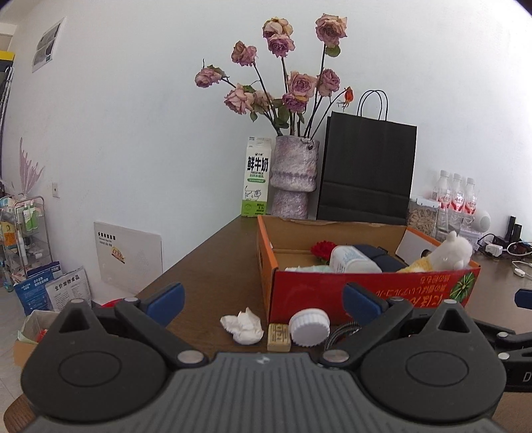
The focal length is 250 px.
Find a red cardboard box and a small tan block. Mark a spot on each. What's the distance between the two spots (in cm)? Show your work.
Red cardboard box: at (316, 292), depth ≈ 24.1 cm
Small tan block: at (278, 337), depth ≈ 22.3 cm
Offset across the image ≈ 5.6 cm
Depth offset = 24.1 - 22.3 = 1.8 cm
Total distance = √(offset across the image² + depth offset²) = √(5.6² + 1.8²) = 5.9 cm
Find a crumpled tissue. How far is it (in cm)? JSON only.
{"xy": [244, 325], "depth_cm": 22.8}
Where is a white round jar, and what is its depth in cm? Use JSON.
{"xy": [309, 328], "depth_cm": 21.3}
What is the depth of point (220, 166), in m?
0.817
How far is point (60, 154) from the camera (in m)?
0.975
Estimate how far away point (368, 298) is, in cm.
10.8
